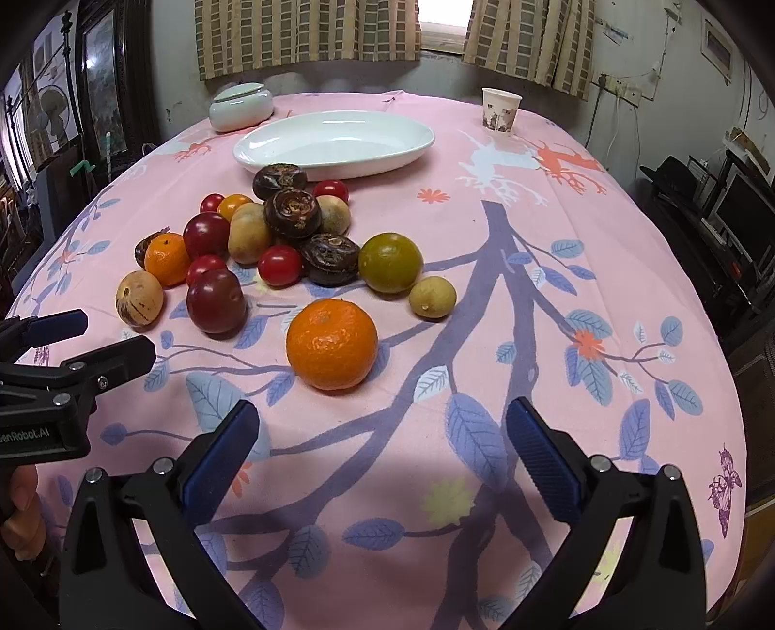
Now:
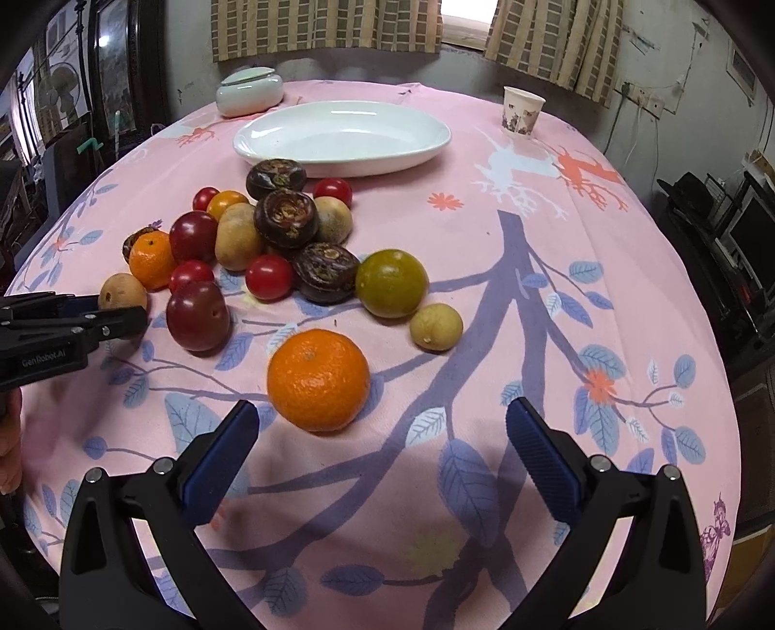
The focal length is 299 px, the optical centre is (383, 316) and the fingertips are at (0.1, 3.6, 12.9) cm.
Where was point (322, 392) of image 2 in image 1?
[337, 346]
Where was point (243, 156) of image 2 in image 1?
[244, 164]
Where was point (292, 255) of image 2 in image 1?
[300, 244]
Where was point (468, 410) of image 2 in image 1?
[467, 368]
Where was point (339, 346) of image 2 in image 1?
[349, 308]
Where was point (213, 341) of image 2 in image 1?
[231, 323]
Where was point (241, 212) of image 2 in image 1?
[251, 210]
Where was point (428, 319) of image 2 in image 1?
[425, 289]
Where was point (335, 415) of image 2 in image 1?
[349, 368]
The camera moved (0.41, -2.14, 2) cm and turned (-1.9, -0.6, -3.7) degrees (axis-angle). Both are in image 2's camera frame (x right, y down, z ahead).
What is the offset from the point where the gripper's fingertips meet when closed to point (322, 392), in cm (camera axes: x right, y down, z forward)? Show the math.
In image 1: (337, 346)
Lens distortion: small
With the camera's turn undone = (337, 346) rotated by (1.9, 0.6, 3.7) degrees = (339, 333)
Parallax in y = 333 - 392 = -59 px
Pixels from centre = 333 - 316 = 17 px
Depth = (focal length · move down - pixels from centre · move ahead) / parallax = (299 · (-2.14) - 17 · 2) / (-59) = (-639.86 - 34) / (-59) = -673.86 / (-59) = 11.4 cm
Right of the camera = (x - centre x) · depth / focal length = (322 - 383) · 11.4 / 299 = -2.3 cm
Down from the camera = (y - centre y) · depth / focal length = (392 - 316) · 11.4 / 299 = 2.9 cm
Offset = (right, down, depth) - fingertips = (-2.3, 2.9, 11.4) - (0.1, 3.6, 12.9) = (-2.4, -0.7, -1.5) cm
Would closing now pinch that exact spot? maybe
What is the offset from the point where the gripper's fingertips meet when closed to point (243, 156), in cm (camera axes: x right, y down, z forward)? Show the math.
In image 1: (244, 164)
Lens distortion: too large to triangulate
Depth ≈ 23.8 cm
Right of the camera ≈ -13.8 cm
Down from the camera ≈ -15.7 cm
Offset = (right, down, depth) - fingertips = (-13.8, -15.7, 23.8) - (0.1, 3.6, 12.9) = (-13.9, -19.3, 10.9) cm
Would closing now pinch that exact spot? no
